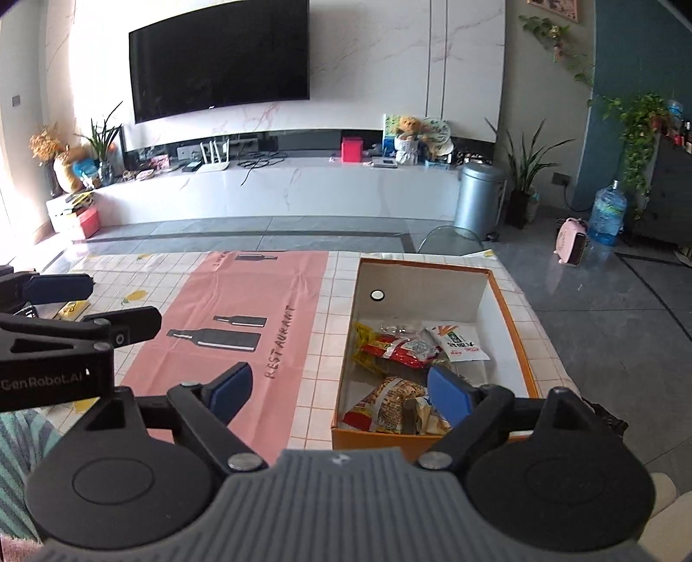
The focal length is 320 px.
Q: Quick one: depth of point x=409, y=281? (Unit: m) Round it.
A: 0.5
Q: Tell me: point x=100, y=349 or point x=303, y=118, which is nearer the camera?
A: point x=100, y=349
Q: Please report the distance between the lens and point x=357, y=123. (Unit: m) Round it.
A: 1.8
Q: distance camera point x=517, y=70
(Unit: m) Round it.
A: 1.5
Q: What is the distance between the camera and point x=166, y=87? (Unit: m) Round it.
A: 1.5
